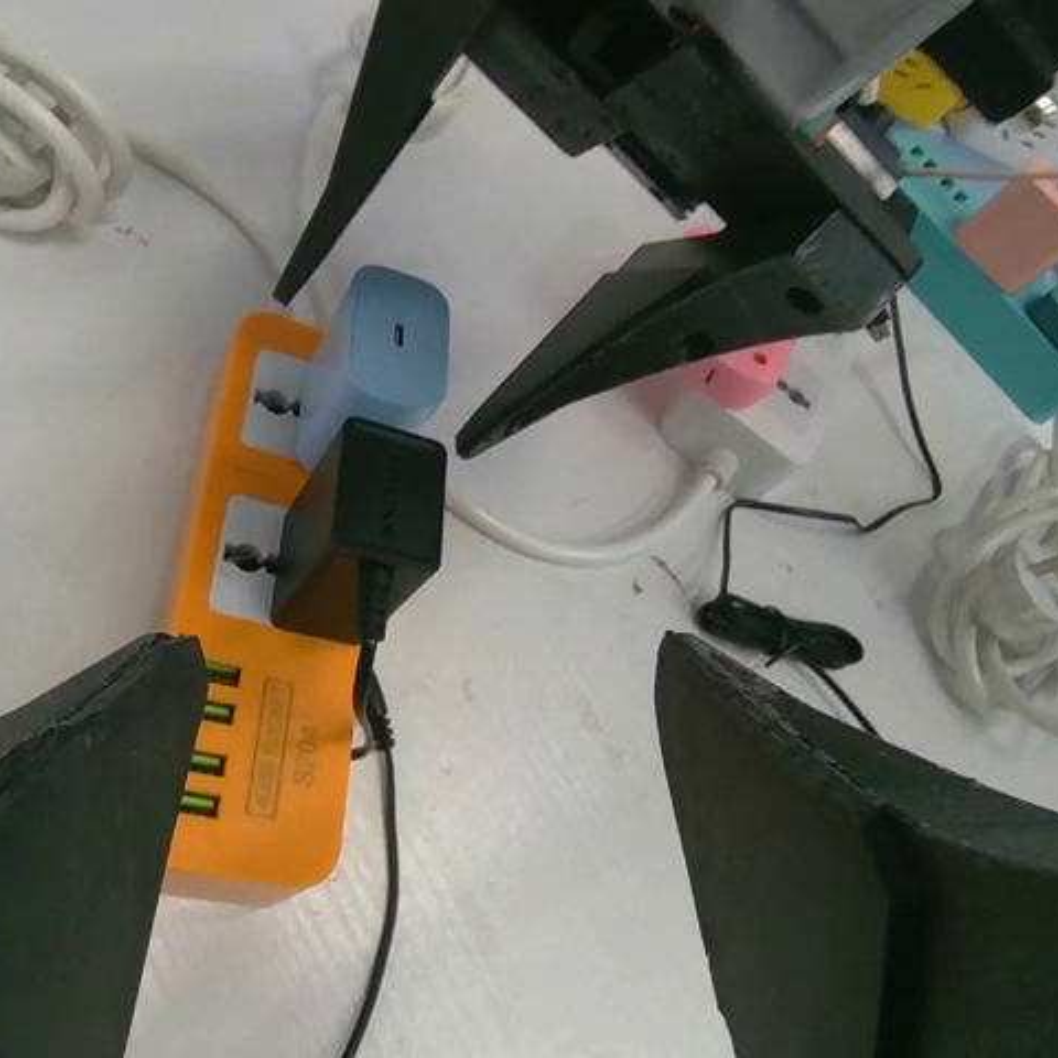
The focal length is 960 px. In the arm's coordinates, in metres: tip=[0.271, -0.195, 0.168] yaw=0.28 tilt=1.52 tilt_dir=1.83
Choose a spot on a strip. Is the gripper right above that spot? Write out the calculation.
Strip: pixel (256, 761)
Spot straight below the gripper: (274, 841)
Offset right in the picture ~ -0.008 m
Offset up in the picture ~ 0.017 m
Picture right, in the arm's axes = (cos(yaw), sin(yaw)) = (cos(0.28), sin(0.28)) = (0.961, 0.276)
Picture up, in the arm's axes = (-sin(yaw), cos(yaw)) = (-0.276, 0.961)
Move = offset right * picture right + offset up * picture up = -0.008 * (0.961, 0.276) + 0.017 * (-0.276, 0.961) = (-0.012, 0.014) m
Target = tip + move = (0.271, -0.195) + (-0.012, 0.014) = (0.259, -0.181) m
Length of the move = sqrt((-0.012)**2 + 0.014**2) = 0.018 m
Lined up (within 0.02 m)? 0.018 < 0.02, so yes
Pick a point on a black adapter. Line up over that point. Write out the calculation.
Black adapter: pixel (366, 530)
Spot straight below the gripper: (274, 841)
Offset right in the picture ~ 0.000 m
Offset up in the picture ~ 0.051 m
Picture right, in the arm's axes = (cos(yaw), sin(yaw)) = (cos(0.28), sin(0.28)) = (0.961, 0.276)
Picture up, in the arm's axes = (-sin(yaw), cos(yaw)) = (-0.276, 0.961)
Move = offset right * picture right + offset up * picture up = 0.000 * (0.961, 0.276) + 0.051 * (-0.276, 0.961) = (-0.014, 0.049) m
Target = tip + move = (0.271, -0.195) + (-0.014, 0.049) = (0.257, -0.146) m
Length of the move = sqrt((-0.014)**2 + 0.049**2) = 0.051 m
Lined up before the move (within 0.02 m)? 0.051 >= 0.02, so no
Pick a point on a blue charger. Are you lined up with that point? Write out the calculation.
Blue charger: pixel (384, 353)
Spot straight below the gripper: (274, 841)
Offset right in the picture ~ 0.002 m
Offset up in the picture ~ 0.105 m
Picture right, in the arm's axes = (cos(yaw), sin(yaw)) = (cos(0.28), sin(0.28)) = (0.961, 0.276)
Picture up, in the arm's axes = (-sin(yaw), cos(yaw)) = (-0.276, 0.961)
Move = offset right * picture right + offset up * picture up = 0.002 * (0.961, 0.276) + 0.105 * (-0.276, 0.961) = (-0.027, 0.101) m
Target = tip + move = (0.271, -0.195) + (-0.027, 0.101) = (0.244, -0.094) m
Length of the move = sqrt((-0.027)**2 + 0.101**2) = 0.105 m
Lined up (within 0.02 m)? 0.105 >= 0.02, so no
